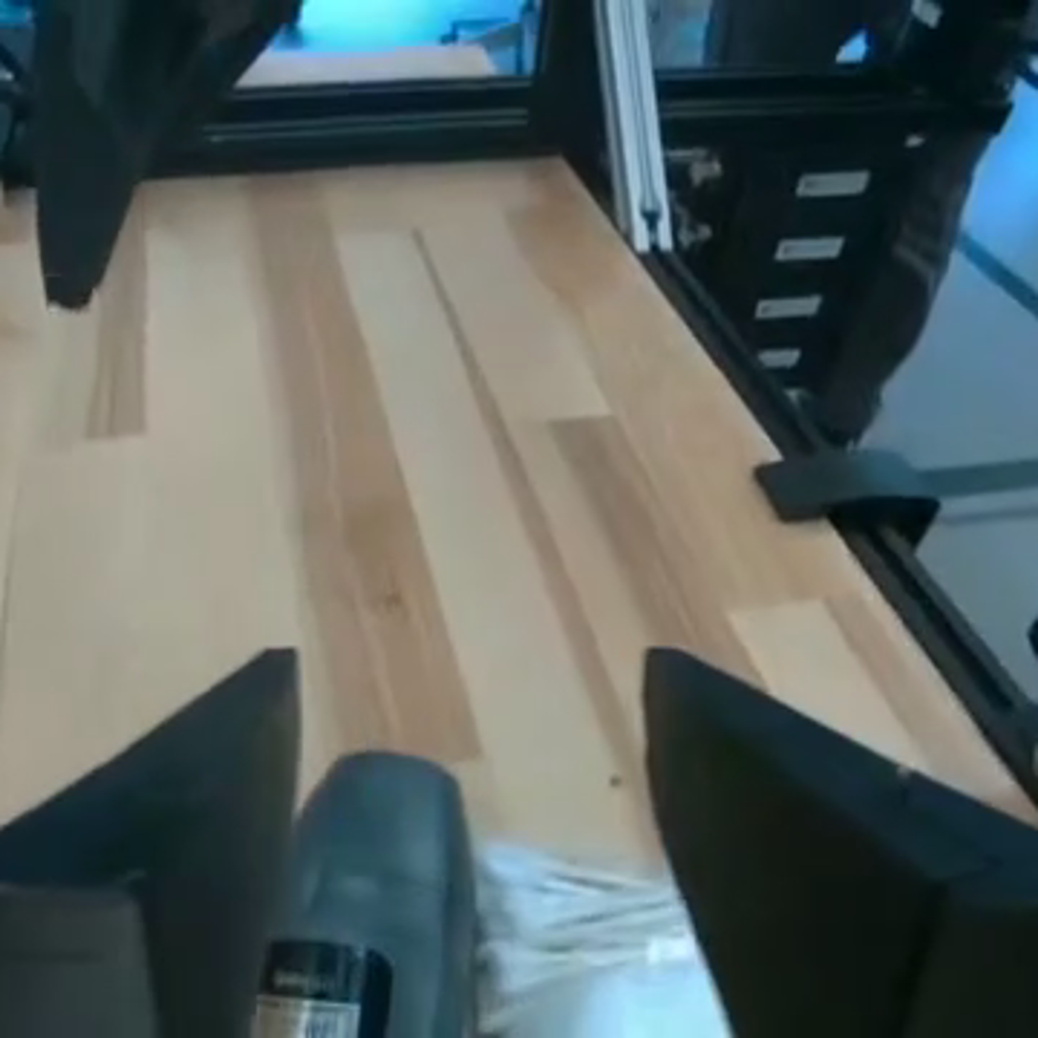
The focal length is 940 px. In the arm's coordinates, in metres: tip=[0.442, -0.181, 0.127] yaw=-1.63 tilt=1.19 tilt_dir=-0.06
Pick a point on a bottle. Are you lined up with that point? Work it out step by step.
Bottle: pixel (367, 895)
Where the gripper would land if lowered straight down: (451, 1007)
Gap right in the picture ≈ -0.016 m
Gap up in the picture ≈ 0.019 m
Picture right, in the arm's axes = (cos(yaw), sin(yaw)) = (cos(-1.63), sin(-1.63)) = (-0.059, -0.998)
Picture up, in the arm's axes = (-sin(yaw), cos(yaw)) = (0.998, -0.059)
Move = gap right * picture right + gap up * picture up = -0.016 * (-0.059, -0.998) + 0.019 * (0.998, -0.059) = (0.020, 0.015) m
Target = tip + move = (0.442, -0.181) + (0.020, 0.015) = (0.462, -0.166) m
Length of the move = sqrt(0.020^2 + 0.015^2) = 0.025 m
Lined up (within 0.02 m)? 0.025 >= 0.02, so no
